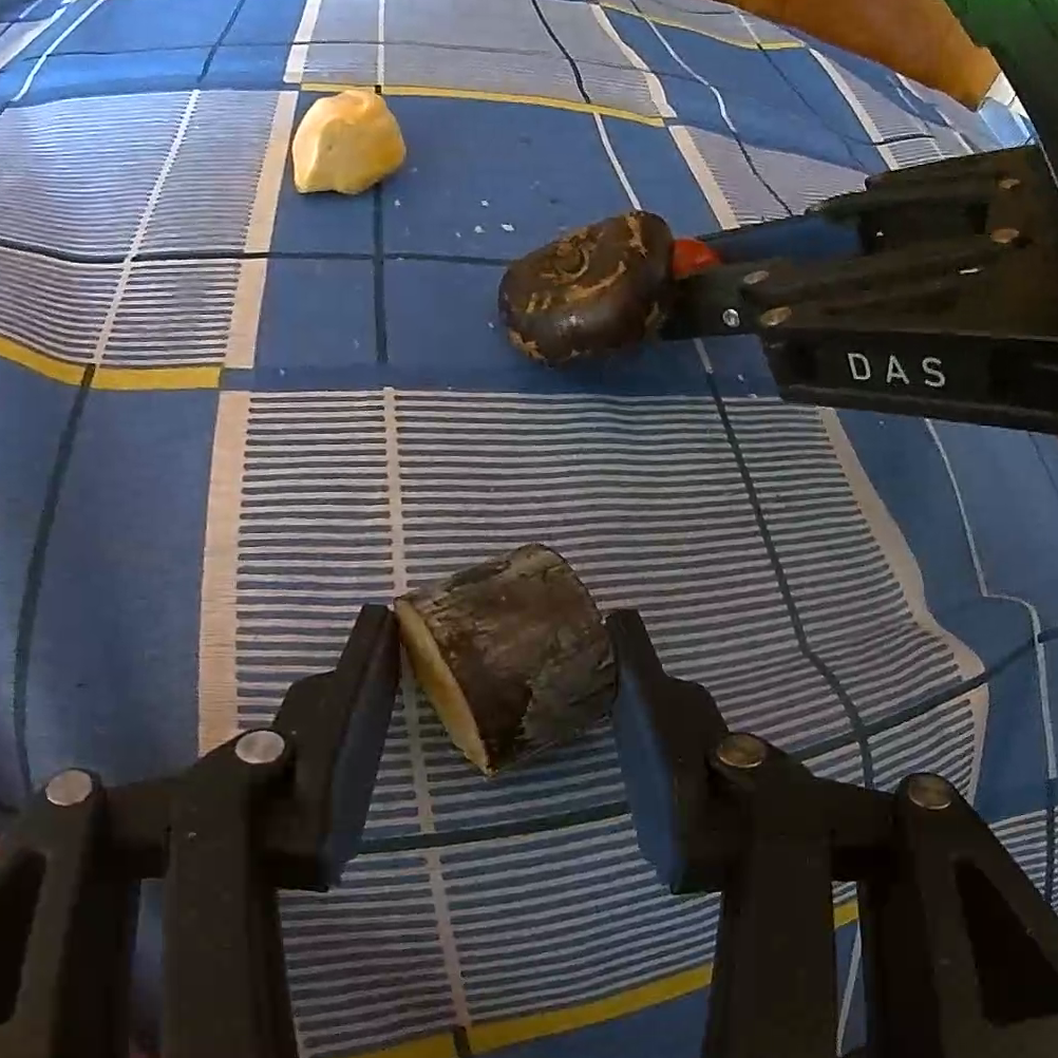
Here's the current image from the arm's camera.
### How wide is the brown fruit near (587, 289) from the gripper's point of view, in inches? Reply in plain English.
To fit around the brown fruit near (587, 289), the fingers should spread 1.8 in.

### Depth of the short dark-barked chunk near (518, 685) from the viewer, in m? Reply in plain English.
The range from the camera to the short dark-barked chunk near (518, 685) is 0.096 m.

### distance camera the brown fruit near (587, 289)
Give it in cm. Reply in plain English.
The brown fruit near (587, 289) has a depth from the camera of 15.2 cm.

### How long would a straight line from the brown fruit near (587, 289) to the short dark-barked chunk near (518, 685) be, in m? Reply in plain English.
As the crow flies, the brown fruit near (587, 289) to the short dark-barked chunk near (518, 685) is 0.095 m.

